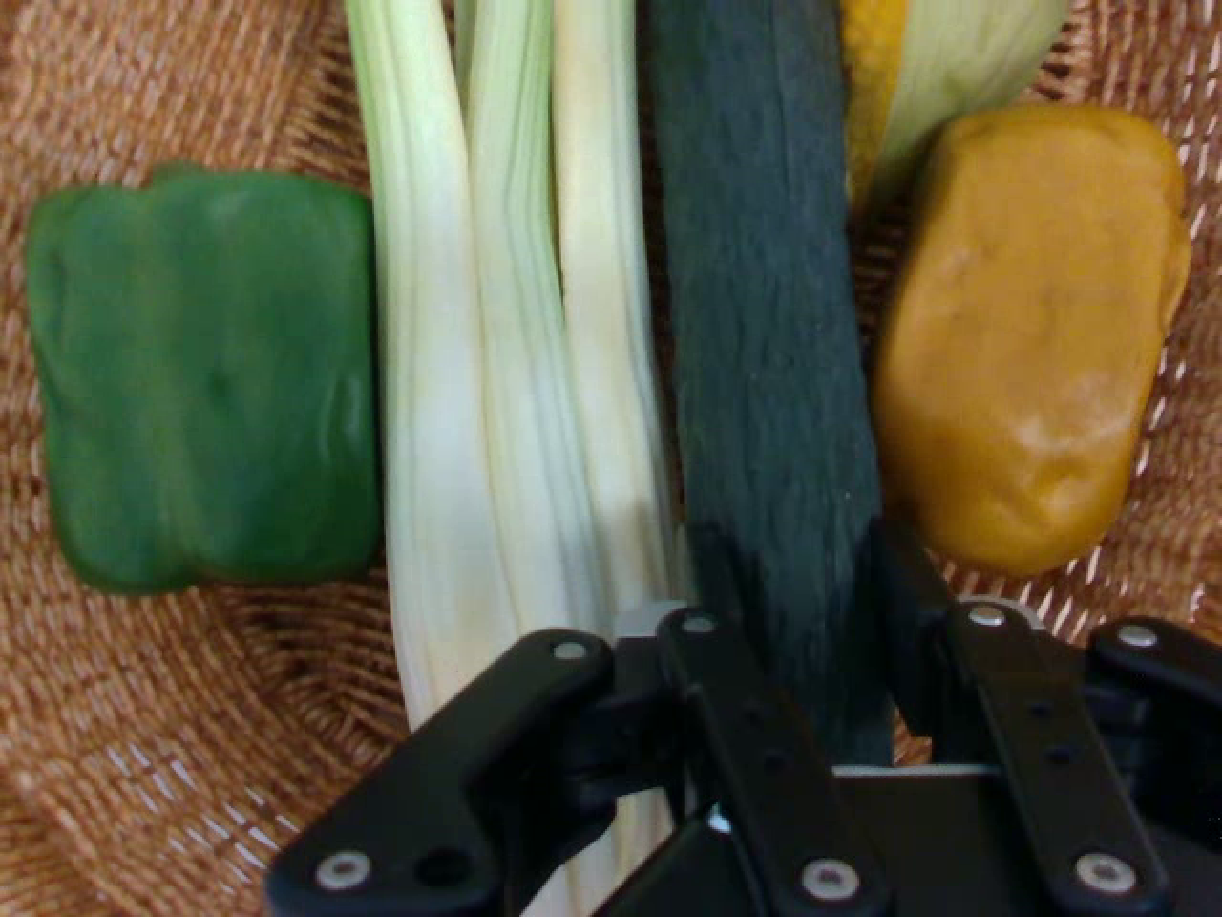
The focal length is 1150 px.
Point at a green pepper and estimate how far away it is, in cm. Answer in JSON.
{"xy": [201, 300], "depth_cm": 20.7}
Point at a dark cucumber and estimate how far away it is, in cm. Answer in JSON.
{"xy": [749, 90], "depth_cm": 20.3}
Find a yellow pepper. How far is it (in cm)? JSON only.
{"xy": [1045, 268], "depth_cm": 21.1}
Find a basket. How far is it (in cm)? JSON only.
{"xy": [184, 726], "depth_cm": 24.9}
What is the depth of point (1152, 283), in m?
0.21
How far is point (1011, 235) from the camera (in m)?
0.21
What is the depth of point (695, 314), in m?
0.20
